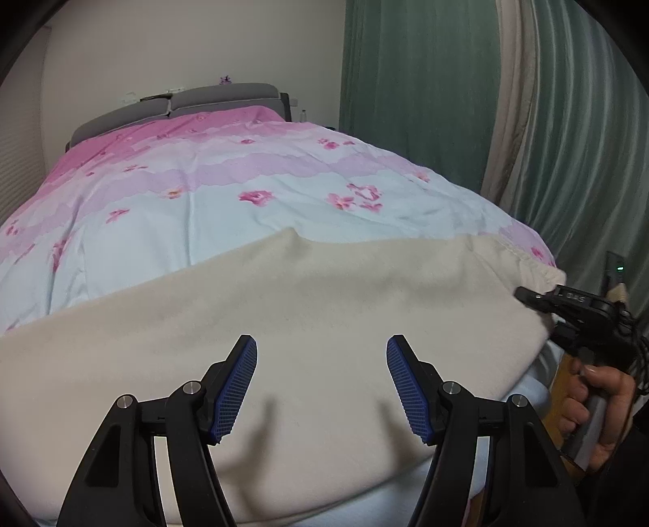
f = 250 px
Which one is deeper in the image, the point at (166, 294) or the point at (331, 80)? Of the two, the point at (331, 80) and the point at (166, 294), the farther is the point at (331, 80).
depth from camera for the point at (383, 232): In this image, the depth of the point at (383, 232) is roughly 320 millimetres.
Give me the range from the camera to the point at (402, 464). In camera coordinates, the point at (402, 464) has a depth of 110 millimetres.
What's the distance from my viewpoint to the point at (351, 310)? By my estimate, the point at (351, 310) is 217 millimetres from the camera.
